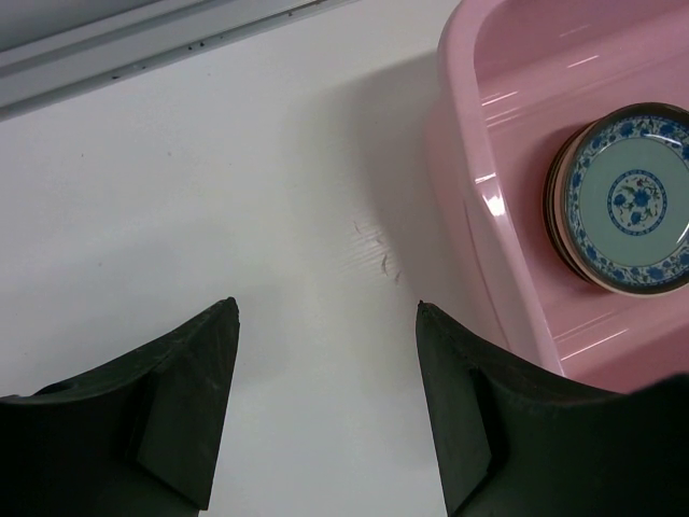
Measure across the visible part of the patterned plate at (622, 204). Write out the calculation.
True span ~ 14.2 cm
Opposite edges: (623, 109), (623, 292)
Span in pixels = 292 - 109 = 183 px
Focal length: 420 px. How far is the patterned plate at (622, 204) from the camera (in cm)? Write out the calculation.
Depth = focal length * true span / span in pixels = 420 * 14.2 / 183 = 32.6 cm
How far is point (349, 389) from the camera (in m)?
0.359
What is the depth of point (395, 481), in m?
0.366
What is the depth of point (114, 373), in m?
0.084
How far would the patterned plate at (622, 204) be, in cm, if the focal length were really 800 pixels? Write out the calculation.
Depth = focal length * true span / span in pixels = 800 * 14.2 / 183 = 62.1 cm
